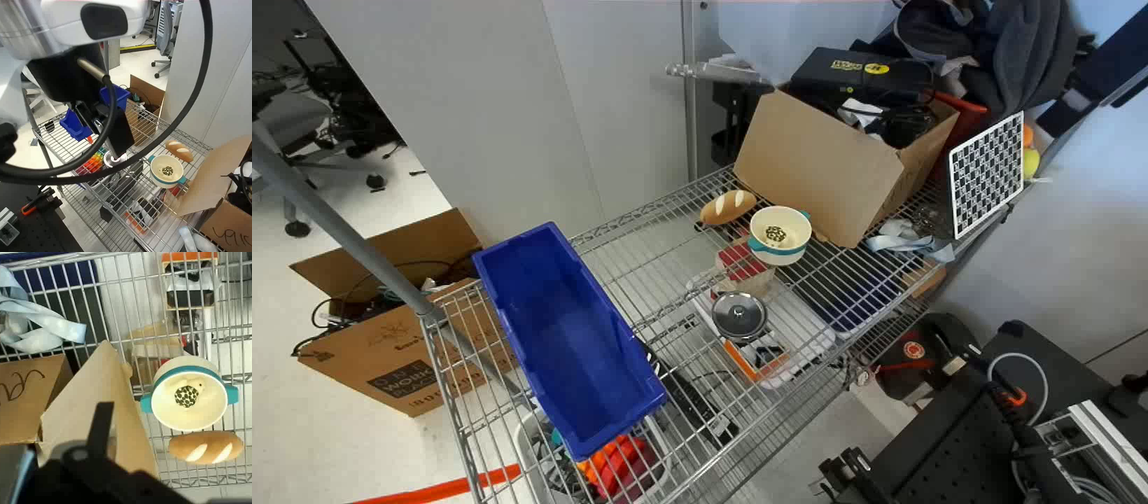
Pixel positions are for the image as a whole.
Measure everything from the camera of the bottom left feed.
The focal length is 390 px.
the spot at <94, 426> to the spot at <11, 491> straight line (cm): 4.2
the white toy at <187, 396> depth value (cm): 67.9
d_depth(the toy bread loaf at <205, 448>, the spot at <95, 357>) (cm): 15.5
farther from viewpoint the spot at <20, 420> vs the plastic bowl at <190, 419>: plastic bowl at <190, 419>
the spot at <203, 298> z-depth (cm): 96.2
